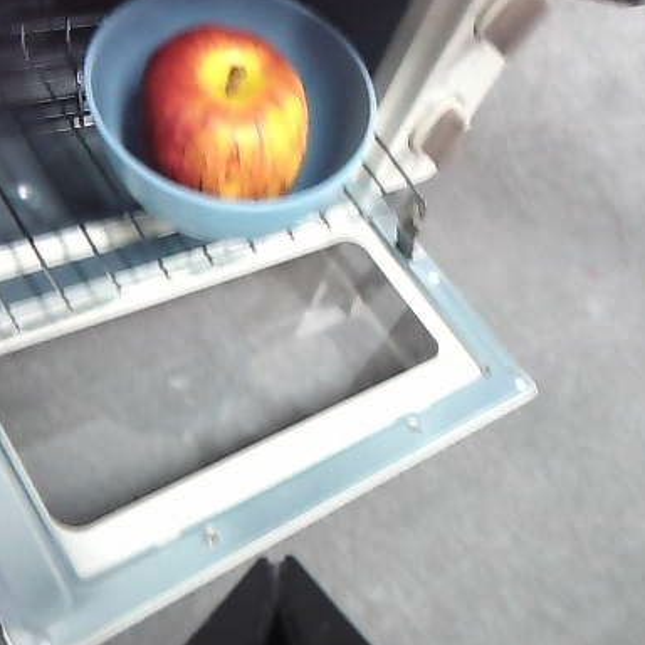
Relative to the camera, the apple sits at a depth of 33 centimeters.
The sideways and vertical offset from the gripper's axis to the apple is 2 centimeters left and 7 centimeters up.
